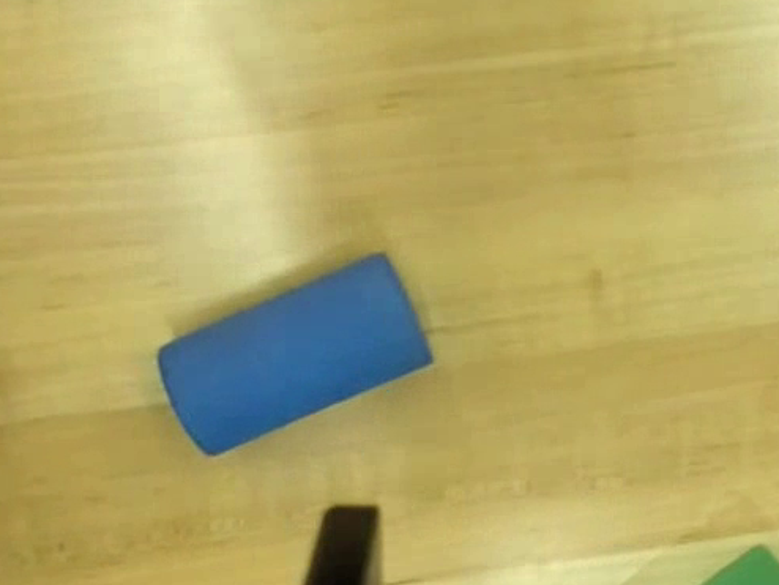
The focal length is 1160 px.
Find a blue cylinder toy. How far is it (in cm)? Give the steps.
Pixel: (295, 355)
Edges: (170, 407), (413, 304)
Apparent span = √((413 - 170)² + (407 - 304)²) = 264 px
Actual span ≈ 7.8 cm
Distance = focal length · actual span / apparent span = 1160 · 7.8 / 264 = 34.3 cm
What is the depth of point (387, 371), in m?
0.346
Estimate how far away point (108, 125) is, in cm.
35.4
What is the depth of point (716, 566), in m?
0.420
